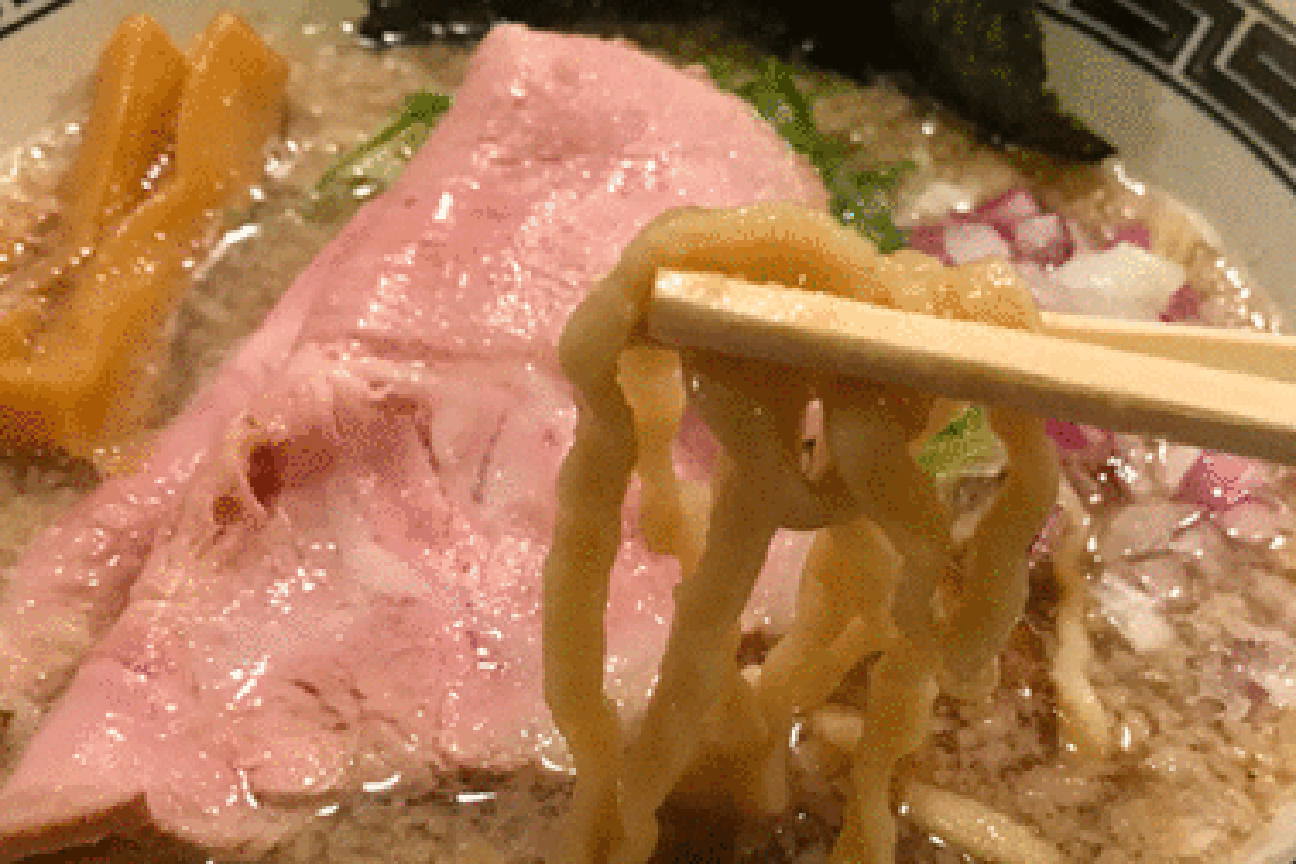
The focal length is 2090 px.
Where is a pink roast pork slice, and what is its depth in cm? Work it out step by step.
Position in the image: (358, 488)
Edge pixels: (8, 858), (694, 77)
Size in the image = sqrt((694 - 8)**2 + (858 - 77)**2) = 1039 px
Actual size ~ 11.0 cm
Depth = focal length * actual size / size in the image = 2090 * 11.0 / 1039 = 22.1 cm
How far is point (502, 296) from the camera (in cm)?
23.8
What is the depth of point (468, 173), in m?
0.251
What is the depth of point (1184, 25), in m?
0.268
